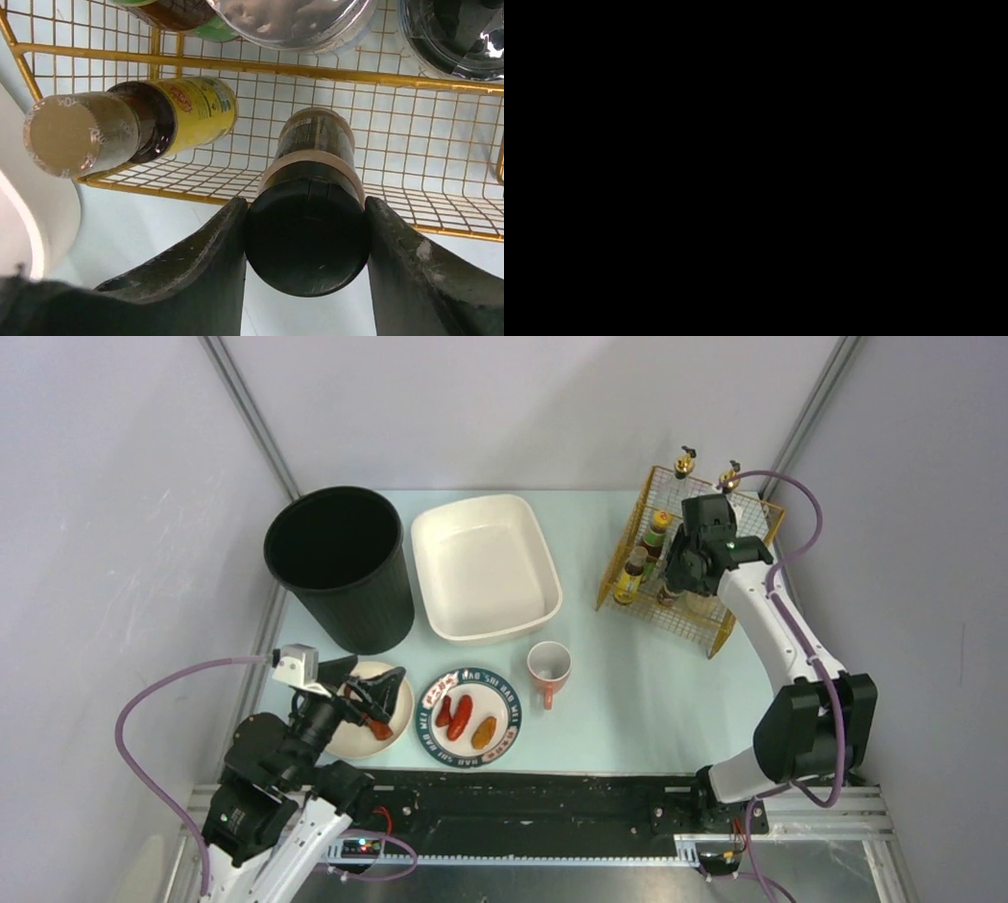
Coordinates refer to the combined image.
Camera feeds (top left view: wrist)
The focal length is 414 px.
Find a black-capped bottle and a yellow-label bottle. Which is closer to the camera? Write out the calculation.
Black-capped bottle: pixel (306, 216), depth ≈ 12.6 cm
Yellow-label bottle: pixel (139, 124), depth ≈ 15.8 cm
Compare the depths: 12.6 < 15.8
Closer: black-capped bottle
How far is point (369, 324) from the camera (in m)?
0.343
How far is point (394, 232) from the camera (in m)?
0.108
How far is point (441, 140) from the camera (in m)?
0.306
